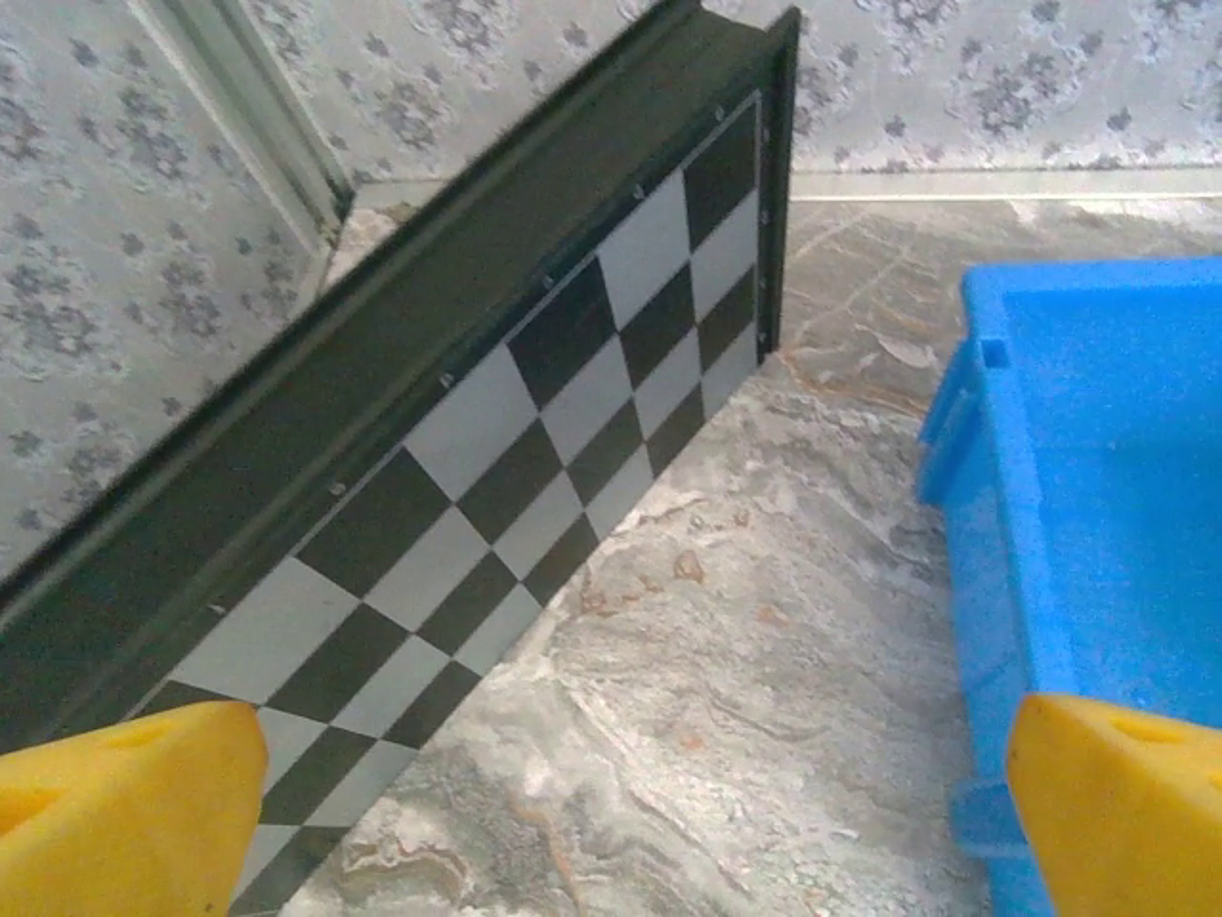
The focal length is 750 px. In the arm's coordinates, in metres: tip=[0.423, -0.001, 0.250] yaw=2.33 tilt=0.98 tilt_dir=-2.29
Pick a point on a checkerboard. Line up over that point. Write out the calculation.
Checkerboard: pixel (497, 459)
Spot straight below the gripper: (709, 842)
Offset right in the picture ≈ -0.057 m
Offset up in the picture ≈ 0.104 m
Picture right, in the arm's axes = (cos(yaw), sin(yaw)) = (cos(2.33), sin(2.33)) = (-0.688, 0.725)
Picture up, in the arm's axes = (-sin(yaw), cos(yaw)) = (-0.725, -0.688)
Move = offset right · picture right + offset up · picture up = -0.057 · (-0.688, 0.725) + 0.104 · (-0.725, -0.688) = (-0.036, -0.113) m
Target = tip + move = (0.423, -0.001) + (-0.036, -0.113) = (0.387, -0.114) m
Length of the move = √((-0.036)² + (-0.113)²) = 0.119 m
Already lined up (within 0.02 m)? 0.119 ≥ 0.02, so no
